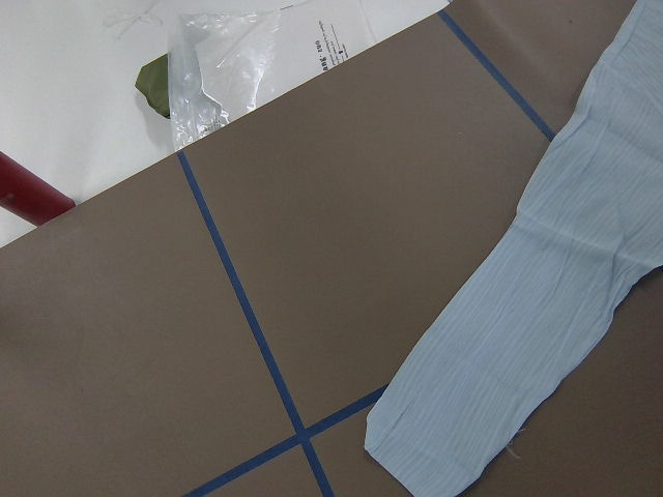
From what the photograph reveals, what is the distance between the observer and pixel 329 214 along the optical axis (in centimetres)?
57.3

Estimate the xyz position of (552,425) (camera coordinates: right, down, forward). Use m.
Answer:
(0.207, 0.163, 0.451)

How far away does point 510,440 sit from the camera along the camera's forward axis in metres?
0.45

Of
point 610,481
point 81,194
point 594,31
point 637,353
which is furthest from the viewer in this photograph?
point 81,194

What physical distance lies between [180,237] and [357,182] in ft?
0.75

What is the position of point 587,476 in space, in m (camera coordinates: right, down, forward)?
(0.230, 0.203, 0.431)

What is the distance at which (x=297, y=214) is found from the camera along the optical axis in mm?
580

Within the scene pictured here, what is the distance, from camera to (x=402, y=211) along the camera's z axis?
55.7 cm

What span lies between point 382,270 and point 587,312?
0.21 m

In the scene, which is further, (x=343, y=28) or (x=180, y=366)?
(x=343, y=28)

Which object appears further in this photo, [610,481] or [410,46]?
[410,46]

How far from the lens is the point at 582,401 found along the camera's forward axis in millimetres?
454

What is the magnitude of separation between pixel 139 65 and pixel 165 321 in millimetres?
534

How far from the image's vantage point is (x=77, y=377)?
55.6cm

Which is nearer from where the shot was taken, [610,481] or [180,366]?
[610,481]

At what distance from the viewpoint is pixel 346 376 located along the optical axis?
0.50 meters

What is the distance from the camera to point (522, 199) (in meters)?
0.53

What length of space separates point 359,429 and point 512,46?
1.639 feet

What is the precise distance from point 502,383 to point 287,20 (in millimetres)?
690

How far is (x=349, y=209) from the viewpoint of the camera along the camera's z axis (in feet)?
1.87

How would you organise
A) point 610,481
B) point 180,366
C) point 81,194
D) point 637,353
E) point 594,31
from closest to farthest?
point 610,481
point 637,353
point 180,366
point 594,31
point 81,194

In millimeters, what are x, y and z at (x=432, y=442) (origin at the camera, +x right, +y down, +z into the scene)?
(96, 184, 462)

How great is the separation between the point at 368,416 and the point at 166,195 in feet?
1.23
